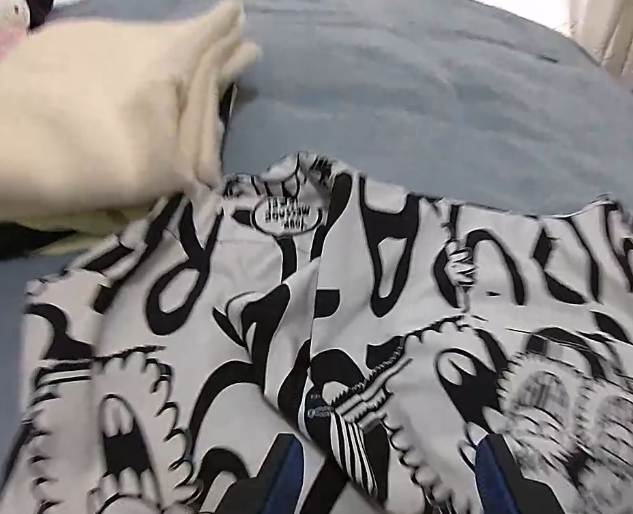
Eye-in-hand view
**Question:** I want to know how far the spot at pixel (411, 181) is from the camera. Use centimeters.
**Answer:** 34.2

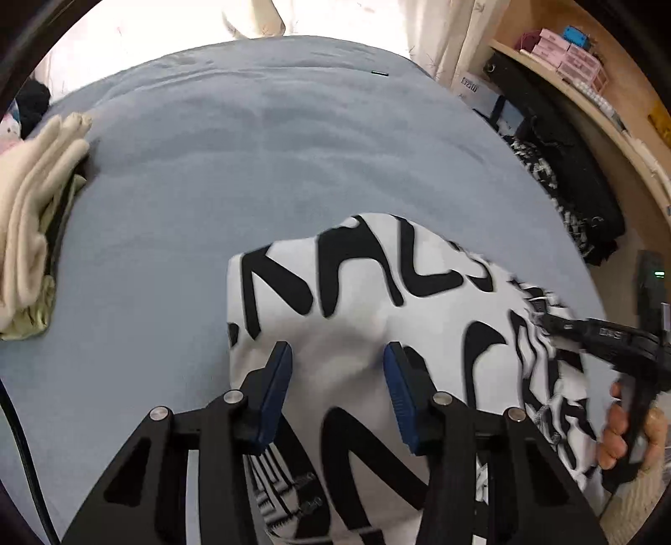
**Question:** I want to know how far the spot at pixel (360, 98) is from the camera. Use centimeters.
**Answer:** 35.4

